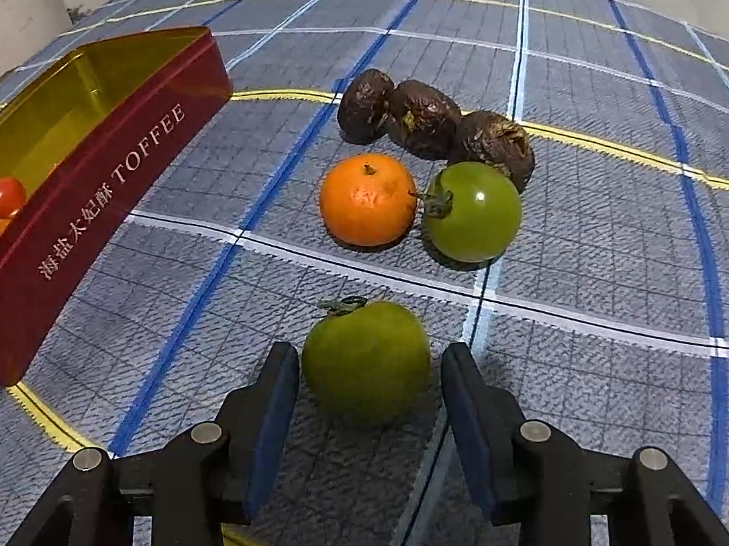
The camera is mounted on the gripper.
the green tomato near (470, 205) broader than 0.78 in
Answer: yes
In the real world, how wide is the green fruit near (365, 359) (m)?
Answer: ~0.034 m
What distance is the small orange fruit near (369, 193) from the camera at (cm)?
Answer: ~14.8 cm
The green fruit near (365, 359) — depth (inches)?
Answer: ~3.9 in
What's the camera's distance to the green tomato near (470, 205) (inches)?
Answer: ~5.3 in
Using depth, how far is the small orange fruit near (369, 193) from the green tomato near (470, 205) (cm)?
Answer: ~3.6 cm
